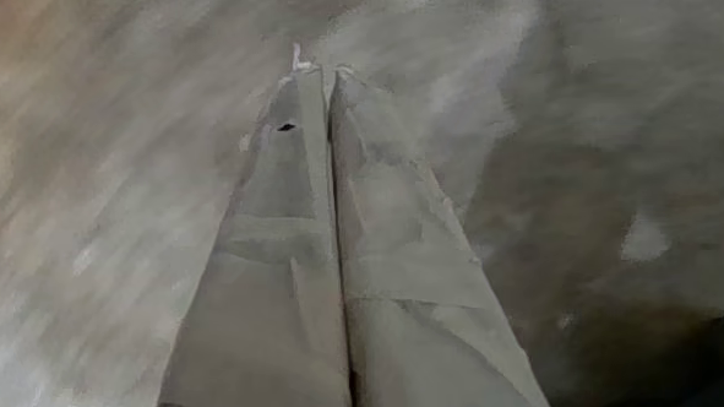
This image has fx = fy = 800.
Q1. The surface at x=652, y=168: more than 27 centimetres from the lens or not?
A1. yes

Q2. If I'm looking through this camera, how far away is the surface at x=674, y=175 in centimetres?
A2. roughly 51.6 centimetres

Q3. Tell me the distance from the camera to the surface at x=228, y=72. Measure in centimetres.
A3. roughly 48.8 centimetres

